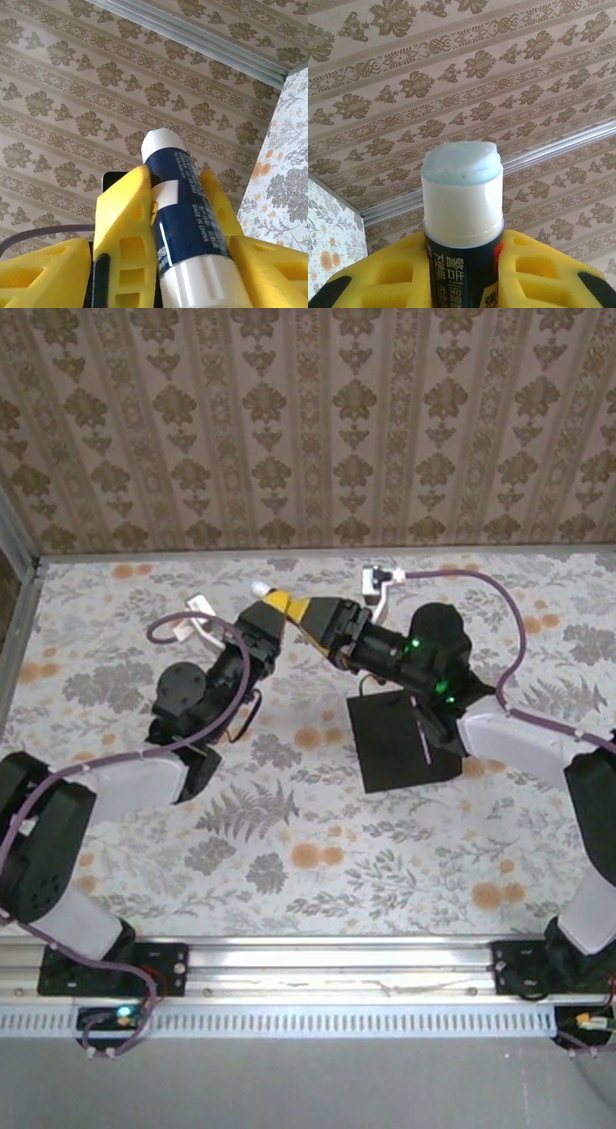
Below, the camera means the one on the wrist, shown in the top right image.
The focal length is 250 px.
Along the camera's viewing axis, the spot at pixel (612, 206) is 773 mm out.
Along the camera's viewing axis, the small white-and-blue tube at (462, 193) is 65 mm out.
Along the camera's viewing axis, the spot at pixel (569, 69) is 621 mm out.
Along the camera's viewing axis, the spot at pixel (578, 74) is 649 mm out.
